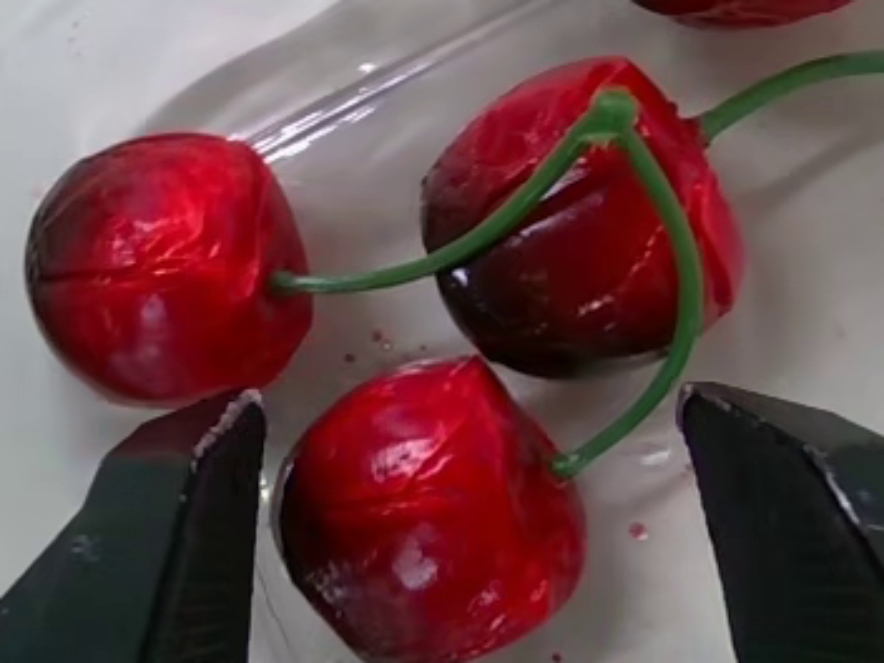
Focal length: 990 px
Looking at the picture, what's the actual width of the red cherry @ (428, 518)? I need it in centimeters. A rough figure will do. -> Somewhere near 3cm.
